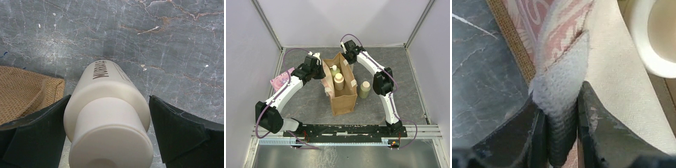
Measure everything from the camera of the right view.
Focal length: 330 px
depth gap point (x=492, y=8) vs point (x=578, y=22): 0.18 m.
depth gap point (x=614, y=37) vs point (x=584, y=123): 0.07 m.
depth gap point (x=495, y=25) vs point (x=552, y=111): 0.18 m.
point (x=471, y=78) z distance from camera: 0.30 m.
